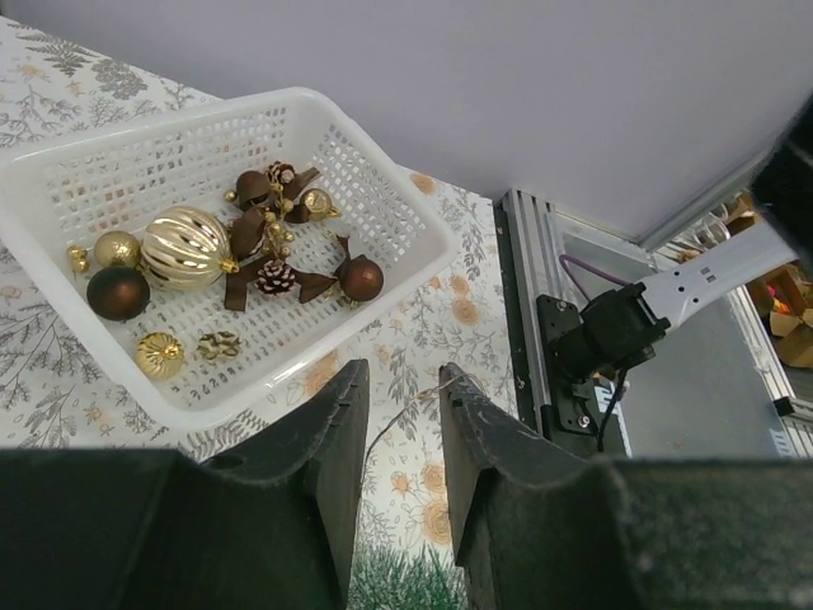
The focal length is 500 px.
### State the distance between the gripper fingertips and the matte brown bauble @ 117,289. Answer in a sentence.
The matte brown bauble @ 117,289 sits 0.353 meters from the gripper's fingertips.

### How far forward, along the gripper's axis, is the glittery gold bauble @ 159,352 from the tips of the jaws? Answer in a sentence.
The along-axis distance from the fingertips to the glittery gold bauble @ 159,352 works out to 0.155 meters.

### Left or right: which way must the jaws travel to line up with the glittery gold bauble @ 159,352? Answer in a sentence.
In this image, the glittery gold bauble @ 159,352 sits on the gripper's left.

